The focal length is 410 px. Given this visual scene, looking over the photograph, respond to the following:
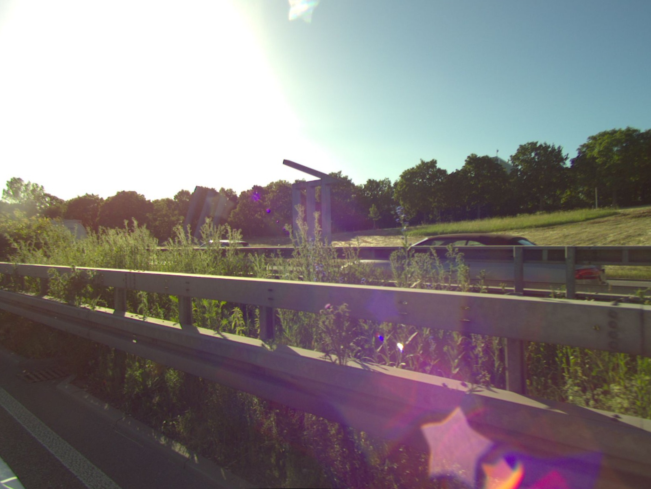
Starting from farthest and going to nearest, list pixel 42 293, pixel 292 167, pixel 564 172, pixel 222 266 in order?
pixel 564 172 > pixel 292 167 > pixel 42 293 > pixel 222 266

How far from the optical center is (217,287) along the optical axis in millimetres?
5844

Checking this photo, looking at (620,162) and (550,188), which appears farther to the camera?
(550,188)

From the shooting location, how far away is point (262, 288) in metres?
5.69

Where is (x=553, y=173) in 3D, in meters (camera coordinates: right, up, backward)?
(40.47, 12.32, -75.58)

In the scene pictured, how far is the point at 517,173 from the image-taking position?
82199mm

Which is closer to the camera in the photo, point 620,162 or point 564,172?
point 620,162

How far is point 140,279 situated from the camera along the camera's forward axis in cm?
628

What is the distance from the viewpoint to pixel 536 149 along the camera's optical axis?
3071 inches

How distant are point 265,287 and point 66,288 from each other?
9.97 ft

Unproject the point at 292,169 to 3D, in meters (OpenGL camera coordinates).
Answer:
(-5.38, 11.46, -64.03)

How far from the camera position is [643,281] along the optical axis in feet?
17.1

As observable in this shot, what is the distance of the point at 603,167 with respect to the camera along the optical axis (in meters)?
66.2

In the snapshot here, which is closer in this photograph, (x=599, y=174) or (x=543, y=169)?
(x=599, y=174)

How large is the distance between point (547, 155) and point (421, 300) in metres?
83.9

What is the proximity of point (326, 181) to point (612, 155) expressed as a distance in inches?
1764

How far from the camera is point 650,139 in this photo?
65.5 m

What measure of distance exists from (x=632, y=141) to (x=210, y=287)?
78671mm

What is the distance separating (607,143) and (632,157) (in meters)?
3.95

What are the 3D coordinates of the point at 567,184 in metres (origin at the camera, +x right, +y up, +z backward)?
(42.35, 10.27, -74.66)

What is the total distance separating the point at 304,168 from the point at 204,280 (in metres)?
58.4

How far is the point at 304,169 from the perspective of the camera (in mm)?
62531

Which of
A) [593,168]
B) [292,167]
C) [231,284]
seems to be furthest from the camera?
[593,168]
